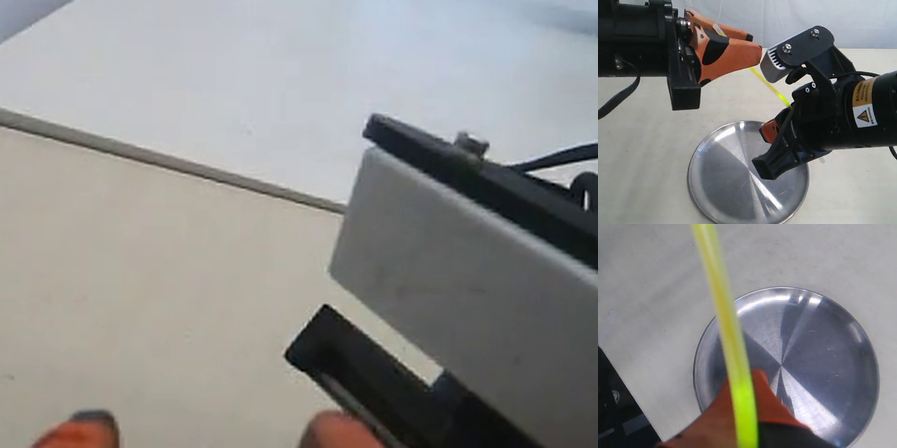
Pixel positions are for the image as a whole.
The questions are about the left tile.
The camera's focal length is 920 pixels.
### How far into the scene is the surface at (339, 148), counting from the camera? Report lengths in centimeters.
89.7 cm from the camera.

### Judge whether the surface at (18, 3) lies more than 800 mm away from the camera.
Yes

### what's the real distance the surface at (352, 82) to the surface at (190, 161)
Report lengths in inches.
Best guess: 10.7 in.

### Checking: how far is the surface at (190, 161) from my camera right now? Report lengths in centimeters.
Roughly 83.9 cm from the viewpoint.

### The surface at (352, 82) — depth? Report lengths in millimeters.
It's roughly 1037 mm from the lens.

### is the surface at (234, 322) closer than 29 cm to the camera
No

